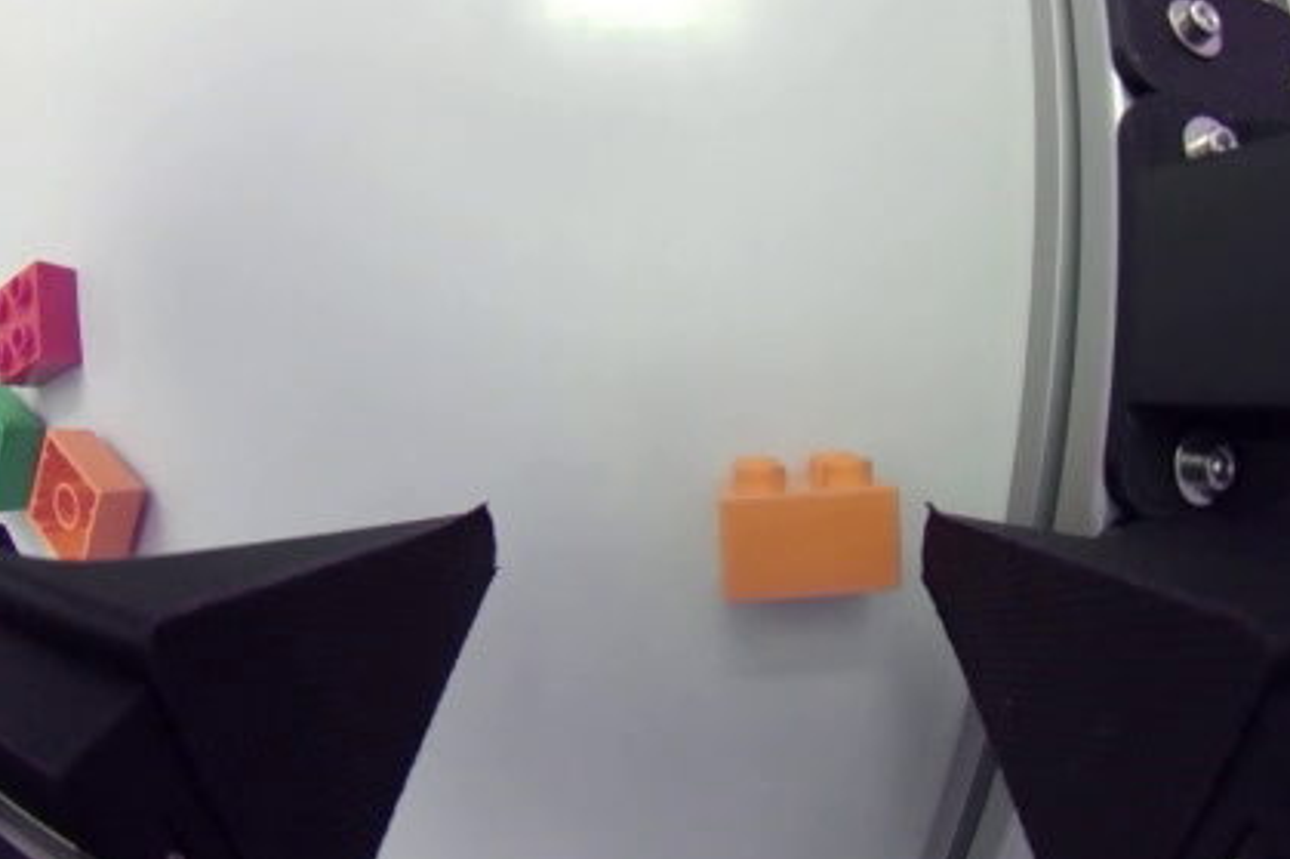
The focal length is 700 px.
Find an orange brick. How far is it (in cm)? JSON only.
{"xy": [808, 524], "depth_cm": 11.6}
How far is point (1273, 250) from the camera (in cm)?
7.7
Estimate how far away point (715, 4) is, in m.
0.158
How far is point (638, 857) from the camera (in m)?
0.140
